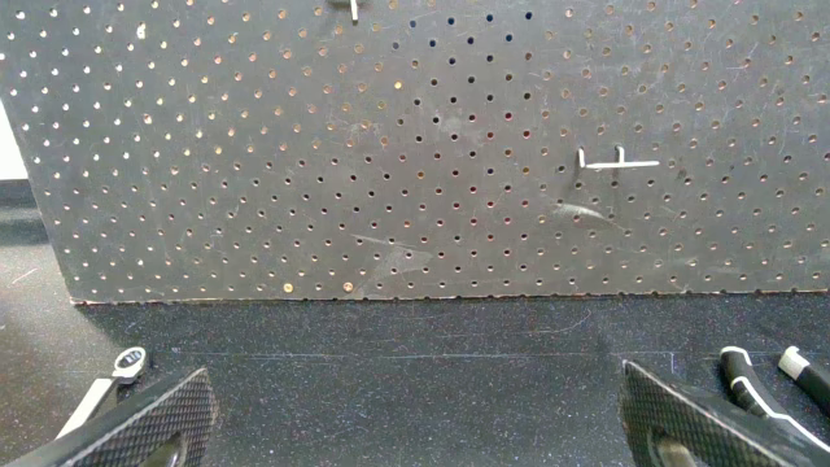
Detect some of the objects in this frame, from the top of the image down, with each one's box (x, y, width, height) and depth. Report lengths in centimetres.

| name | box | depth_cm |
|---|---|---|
| gray metal pegboard | [0, 0, 830, 302] | 32.8 |
| black handled tool | [721, 346, 109, 107] | 23.9 |
| silver ratchet wrench | [56, 346, 91, 92] | 31.5 |

